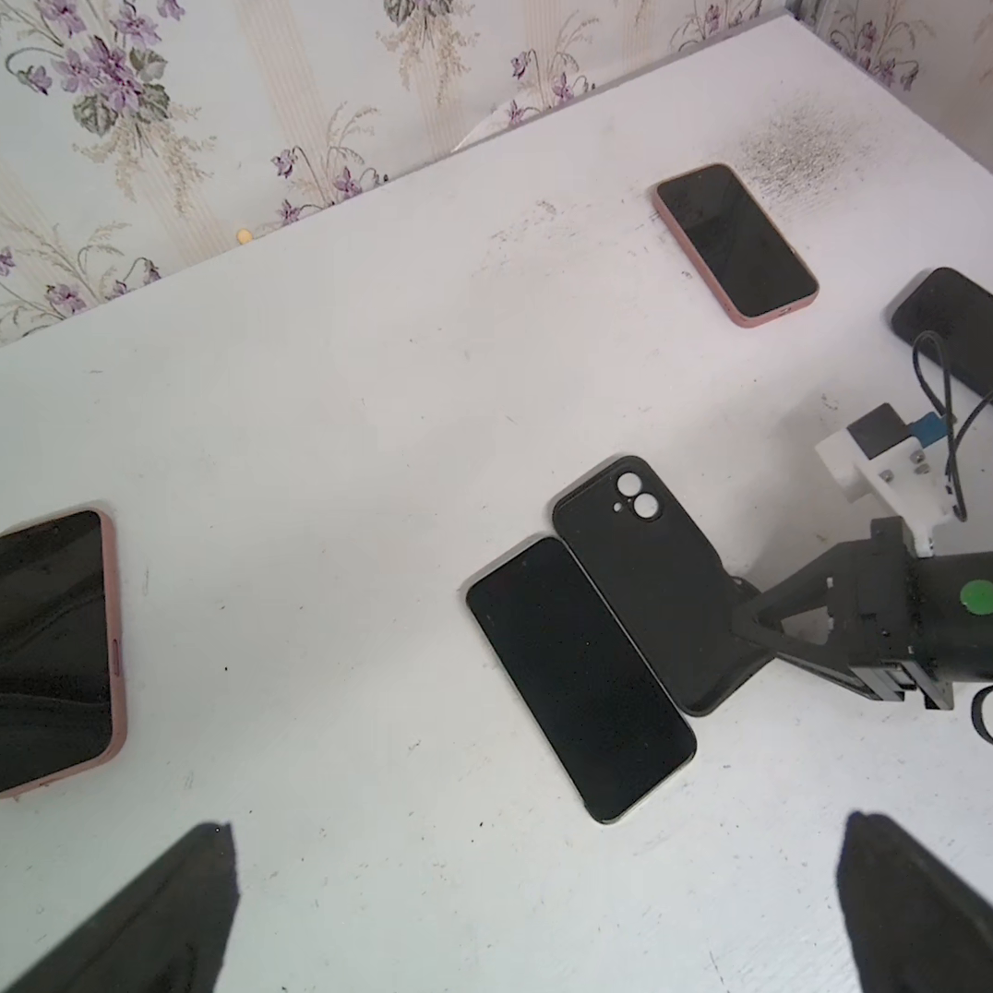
1. The pink case at [108, 532] is on the left or the right of the end effector?
left
2. Which way is the phone case at [668, 590] from the fingertips, left or right, and how far?
7.7 cm to the right
3. How much more must the gripper move forward for its fingers to be level with the pink case at [108, 532]?
about 28.2 cm
